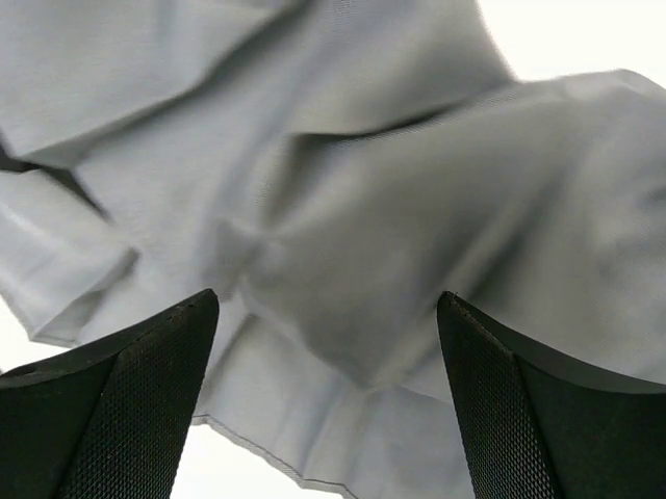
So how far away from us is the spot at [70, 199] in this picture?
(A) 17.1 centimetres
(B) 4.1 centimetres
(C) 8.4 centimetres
A
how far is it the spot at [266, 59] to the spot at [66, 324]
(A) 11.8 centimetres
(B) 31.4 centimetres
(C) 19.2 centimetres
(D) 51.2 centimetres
C
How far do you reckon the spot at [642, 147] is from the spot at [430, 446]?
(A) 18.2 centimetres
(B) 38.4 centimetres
A
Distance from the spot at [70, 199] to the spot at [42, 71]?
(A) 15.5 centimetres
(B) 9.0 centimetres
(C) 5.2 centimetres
C
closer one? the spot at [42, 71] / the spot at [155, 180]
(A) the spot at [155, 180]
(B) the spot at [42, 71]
B
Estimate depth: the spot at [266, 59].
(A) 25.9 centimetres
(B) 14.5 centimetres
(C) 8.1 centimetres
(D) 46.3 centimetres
B
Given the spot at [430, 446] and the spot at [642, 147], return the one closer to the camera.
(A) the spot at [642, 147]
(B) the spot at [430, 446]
A
